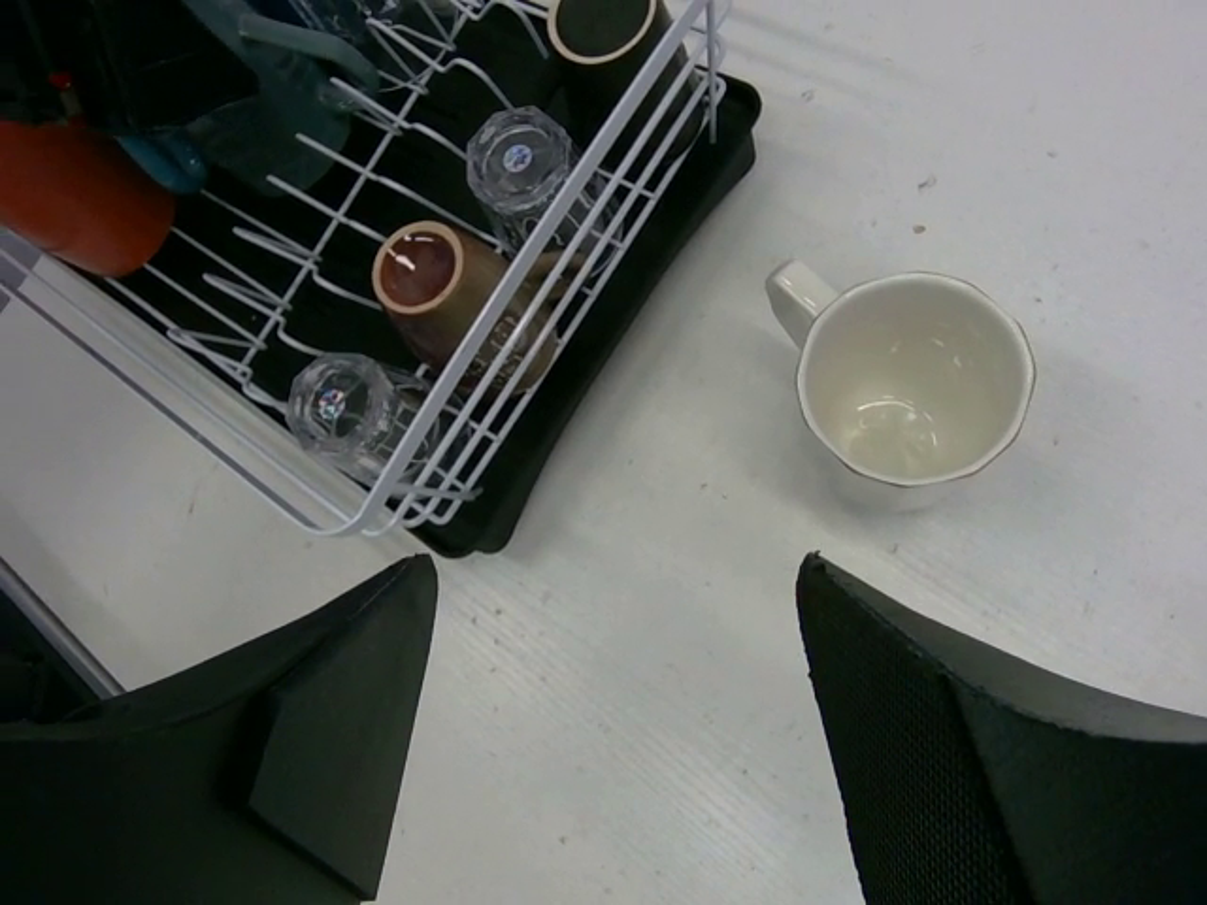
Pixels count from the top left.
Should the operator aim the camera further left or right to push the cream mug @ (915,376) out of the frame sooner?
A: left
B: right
A

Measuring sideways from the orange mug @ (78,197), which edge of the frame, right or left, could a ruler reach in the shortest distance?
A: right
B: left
B

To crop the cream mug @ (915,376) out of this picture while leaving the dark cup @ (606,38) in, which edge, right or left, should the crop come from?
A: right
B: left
A

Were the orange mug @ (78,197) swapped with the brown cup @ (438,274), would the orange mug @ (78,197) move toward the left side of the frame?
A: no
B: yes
A

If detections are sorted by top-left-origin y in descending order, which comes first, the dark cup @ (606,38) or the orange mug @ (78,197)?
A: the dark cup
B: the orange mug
B

